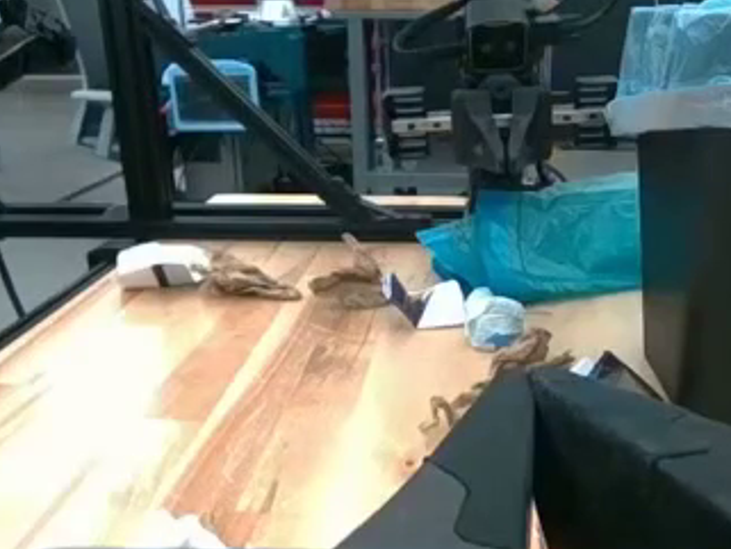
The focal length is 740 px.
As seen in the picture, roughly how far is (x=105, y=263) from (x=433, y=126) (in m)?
0.369

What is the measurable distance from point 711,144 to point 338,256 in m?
0.431

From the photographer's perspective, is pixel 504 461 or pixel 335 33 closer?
pixel 504 461

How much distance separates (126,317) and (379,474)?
0.307m

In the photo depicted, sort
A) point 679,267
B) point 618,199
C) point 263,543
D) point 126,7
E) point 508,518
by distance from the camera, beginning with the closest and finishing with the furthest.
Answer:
point 508,518
point 263,543
point 679,267
point 618,199
point 126,7

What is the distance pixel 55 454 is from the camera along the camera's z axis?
442 millimetres

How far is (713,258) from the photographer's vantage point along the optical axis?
390mm

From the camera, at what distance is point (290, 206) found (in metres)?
0.848

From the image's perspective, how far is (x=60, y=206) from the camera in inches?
34.70

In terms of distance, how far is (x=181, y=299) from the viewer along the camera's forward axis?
65.6 cm

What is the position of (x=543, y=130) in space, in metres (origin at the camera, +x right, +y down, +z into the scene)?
(0.136, -0.109, 0.549)

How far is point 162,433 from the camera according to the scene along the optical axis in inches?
17.91

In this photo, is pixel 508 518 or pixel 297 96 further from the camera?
pixel 297 96

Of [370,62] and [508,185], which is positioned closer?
[508,185]

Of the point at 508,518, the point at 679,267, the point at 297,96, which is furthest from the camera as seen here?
the point at 297,96

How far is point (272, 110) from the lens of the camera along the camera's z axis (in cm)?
274.9

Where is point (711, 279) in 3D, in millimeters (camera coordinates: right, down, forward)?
(195, 3, 395)

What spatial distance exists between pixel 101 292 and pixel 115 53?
0.244 m

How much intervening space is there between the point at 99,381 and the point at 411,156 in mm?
290

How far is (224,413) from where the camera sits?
18.62 inches

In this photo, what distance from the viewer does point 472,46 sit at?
0.565 meters

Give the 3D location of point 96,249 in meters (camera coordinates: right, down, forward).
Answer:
(-0.268, -0.026, 0.784)

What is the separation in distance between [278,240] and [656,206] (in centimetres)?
44.1
